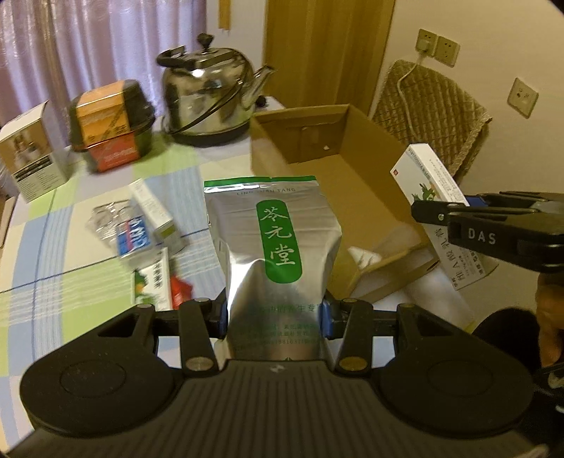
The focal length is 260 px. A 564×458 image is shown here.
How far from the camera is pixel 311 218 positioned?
0.148 metres

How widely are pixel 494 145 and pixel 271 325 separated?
838 mm

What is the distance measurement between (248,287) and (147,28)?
152.2 cm

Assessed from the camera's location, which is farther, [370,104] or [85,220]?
[370,104]

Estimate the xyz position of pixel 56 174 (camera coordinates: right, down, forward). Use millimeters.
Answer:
(-504, -116, 436)

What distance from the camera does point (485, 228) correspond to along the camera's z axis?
0.107 meters

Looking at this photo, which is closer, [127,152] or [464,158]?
[127,152]

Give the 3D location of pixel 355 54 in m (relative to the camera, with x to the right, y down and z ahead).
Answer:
(0.281, -0.610, 0.765)

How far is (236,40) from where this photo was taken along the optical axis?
0.799 m

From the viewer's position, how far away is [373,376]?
5.5 centimetres

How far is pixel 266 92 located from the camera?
29.78 inches

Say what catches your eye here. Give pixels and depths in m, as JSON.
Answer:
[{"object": "kettle", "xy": [208, 98], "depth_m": 0.485}]

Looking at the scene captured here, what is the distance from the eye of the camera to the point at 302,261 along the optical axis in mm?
125

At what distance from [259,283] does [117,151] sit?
0.515 m

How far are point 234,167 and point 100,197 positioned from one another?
0.290m

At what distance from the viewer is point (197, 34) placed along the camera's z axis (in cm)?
112.4

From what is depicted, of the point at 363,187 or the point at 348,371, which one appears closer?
the point at 348,371

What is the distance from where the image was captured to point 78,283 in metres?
0.324
